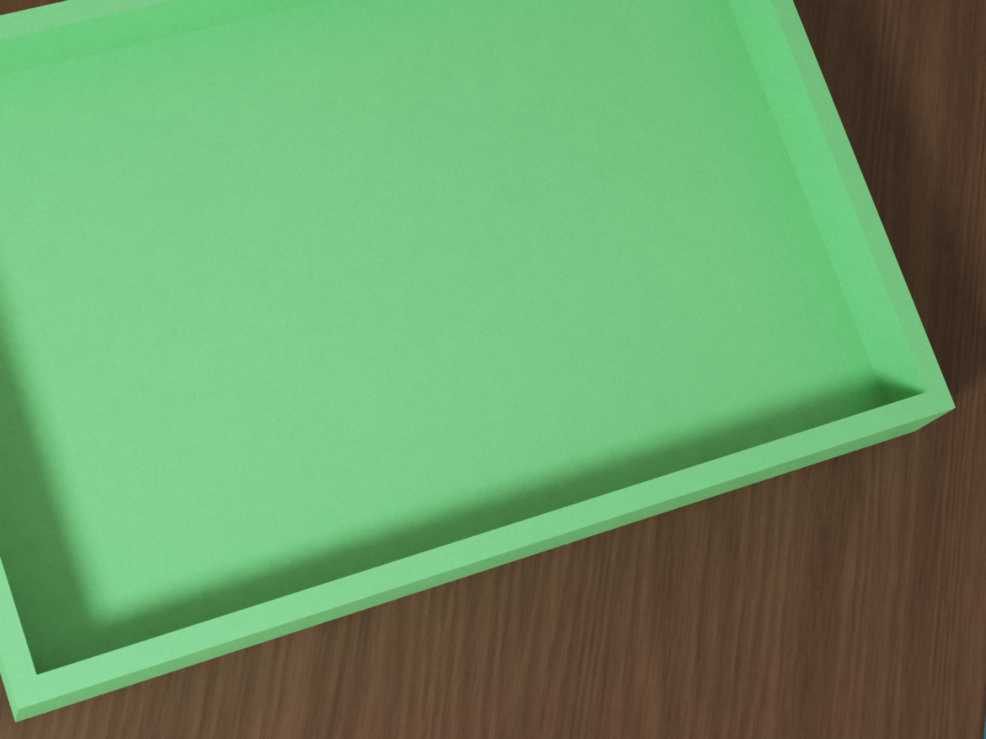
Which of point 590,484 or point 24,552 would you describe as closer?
point 24,552

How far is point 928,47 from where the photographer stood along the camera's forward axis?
0.734 metres

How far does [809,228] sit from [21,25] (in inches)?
10.12

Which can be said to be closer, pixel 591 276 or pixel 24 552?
pixel 24 552

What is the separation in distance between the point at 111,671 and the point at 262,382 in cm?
10.4

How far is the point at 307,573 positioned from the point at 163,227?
0.114 meters

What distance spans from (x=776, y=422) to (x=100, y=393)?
0.689 ft

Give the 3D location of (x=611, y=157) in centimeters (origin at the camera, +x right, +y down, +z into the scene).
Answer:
(3.8, -6.8, 69.0)

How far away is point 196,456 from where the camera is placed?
63.3cm

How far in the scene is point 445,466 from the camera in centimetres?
65.0

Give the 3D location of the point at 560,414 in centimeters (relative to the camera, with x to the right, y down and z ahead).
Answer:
(2.1, 1.4, 66.3)

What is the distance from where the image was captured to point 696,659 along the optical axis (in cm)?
65.6

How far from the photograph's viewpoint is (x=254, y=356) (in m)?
0.645

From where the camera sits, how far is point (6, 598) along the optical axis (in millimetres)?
582

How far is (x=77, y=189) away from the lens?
64.6cm

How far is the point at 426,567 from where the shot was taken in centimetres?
61.2

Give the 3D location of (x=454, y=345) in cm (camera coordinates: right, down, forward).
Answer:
(-1.2, -0.7, 66.1)

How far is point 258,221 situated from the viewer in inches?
25.87

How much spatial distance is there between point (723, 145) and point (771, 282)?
48 millimetres

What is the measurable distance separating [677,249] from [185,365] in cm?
16.2
